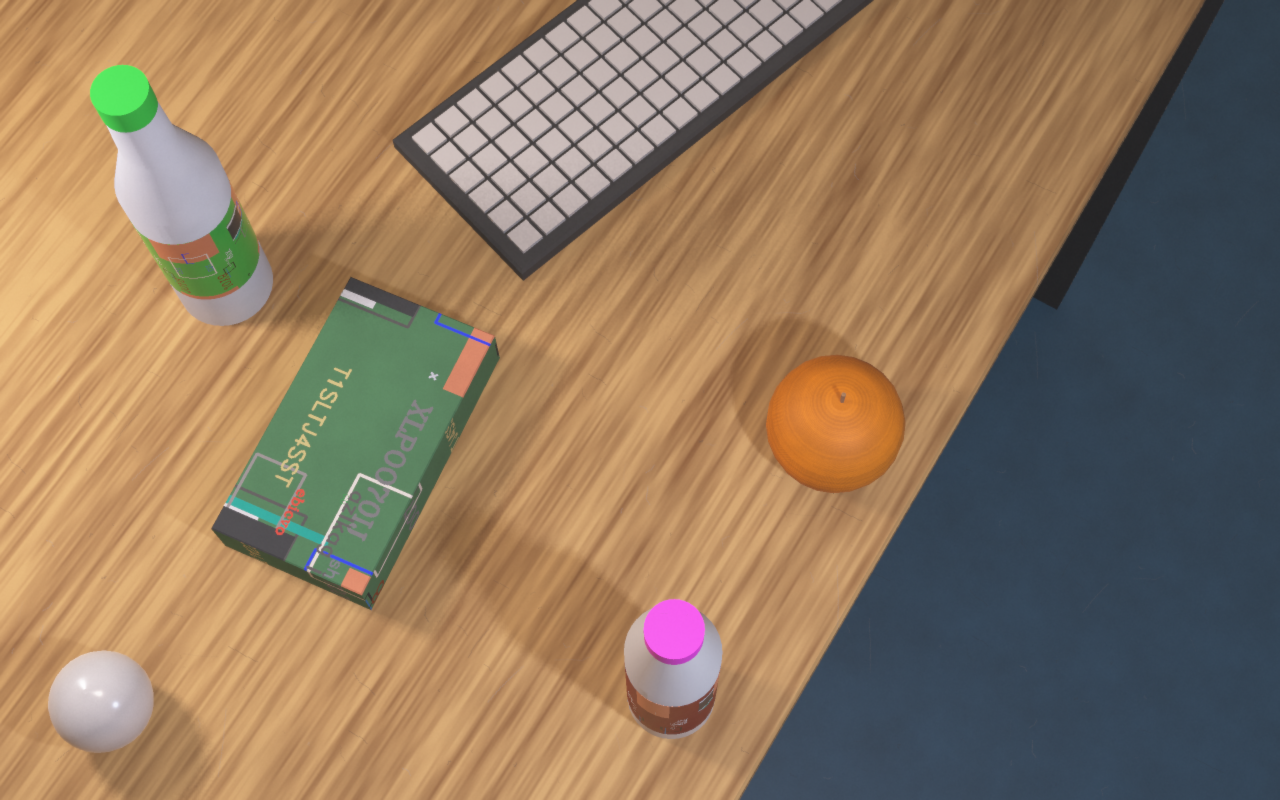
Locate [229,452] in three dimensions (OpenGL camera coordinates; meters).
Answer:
(-0.251, -0.032, -1.040)

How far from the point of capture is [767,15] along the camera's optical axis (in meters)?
1.13

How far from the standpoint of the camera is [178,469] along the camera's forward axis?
1.04 m

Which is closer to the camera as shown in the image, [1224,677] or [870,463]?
[870,463]

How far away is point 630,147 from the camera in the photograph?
1.09 m

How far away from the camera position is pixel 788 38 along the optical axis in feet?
3.69

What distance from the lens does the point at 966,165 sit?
3.634 feet

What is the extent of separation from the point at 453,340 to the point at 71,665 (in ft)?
0.94

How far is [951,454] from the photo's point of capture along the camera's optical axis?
168.7 cm

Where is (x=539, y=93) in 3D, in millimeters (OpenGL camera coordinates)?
(-66, 200, -1110)

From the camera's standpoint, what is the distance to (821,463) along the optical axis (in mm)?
972

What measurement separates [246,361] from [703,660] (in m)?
0.38

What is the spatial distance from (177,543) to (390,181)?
27.0 centimetres

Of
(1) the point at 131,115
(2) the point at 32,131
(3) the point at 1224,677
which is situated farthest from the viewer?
(3) the point at 1224,677

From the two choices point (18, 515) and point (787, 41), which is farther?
point (787, 41)

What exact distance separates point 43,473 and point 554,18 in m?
0.44

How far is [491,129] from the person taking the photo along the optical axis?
1.10 m
